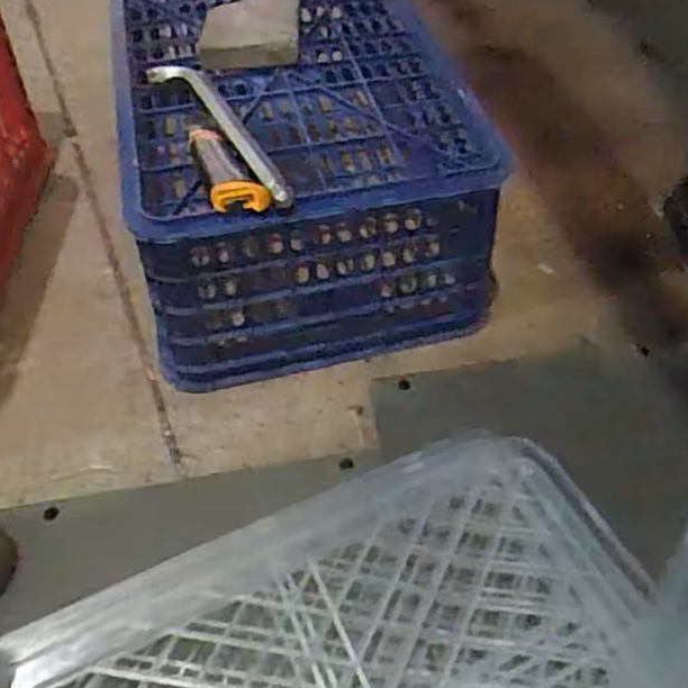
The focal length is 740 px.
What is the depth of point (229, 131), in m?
0.652
